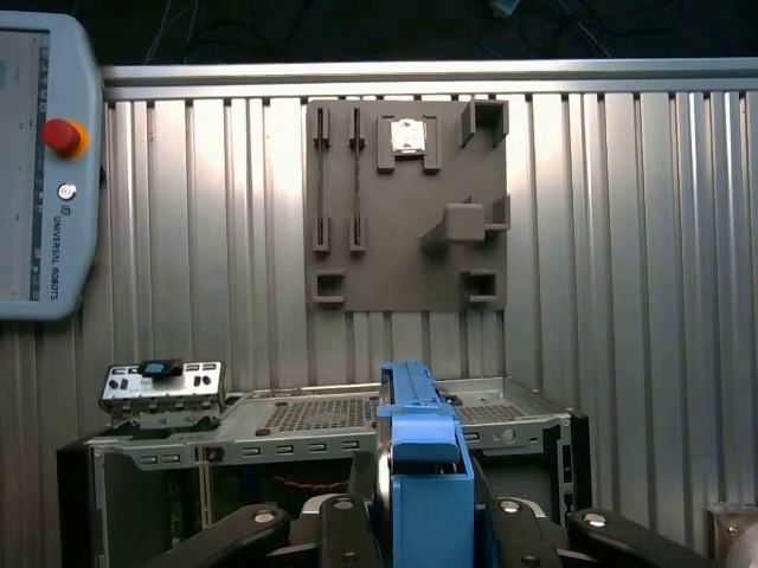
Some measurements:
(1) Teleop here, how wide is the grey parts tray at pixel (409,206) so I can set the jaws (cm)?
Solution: Width-wise, the grey parts tray at pixel (409,206) comes in at 20.2 cm.
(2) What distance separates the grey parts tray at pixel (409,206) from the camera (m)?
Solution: From the lens, the grey parts tray at pixel (409,206) is about 0.484 m away.
